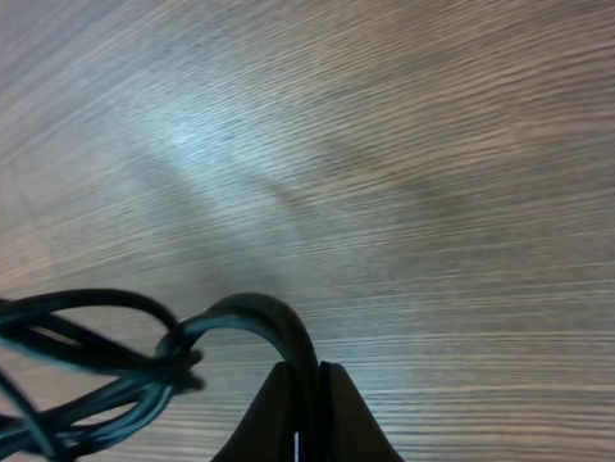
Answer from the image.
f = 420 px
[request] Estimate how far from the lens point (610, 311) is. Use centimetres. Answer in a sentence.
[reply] Seen from the camera, point (610, 311) lies at a depth of 18.8 cm.
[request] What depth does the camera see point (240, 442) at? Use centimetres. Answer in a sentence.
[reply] The estimated depth of point (240, 442) from the camera is 5.9 cm.
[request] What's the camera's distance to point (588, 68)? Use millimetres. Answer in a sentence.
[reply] Point (588, 68) sits 169 mm from the camera.
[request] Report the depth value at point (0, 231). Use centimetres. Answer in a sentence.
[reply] From the viewpoint of this photo, point (0, 231) is 37.7 cm away.
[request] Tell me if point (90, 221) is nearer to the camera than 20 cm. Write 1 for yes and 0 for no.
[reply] 0
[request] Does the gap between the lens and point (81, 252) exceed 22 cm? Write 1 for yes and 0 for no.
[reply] 1
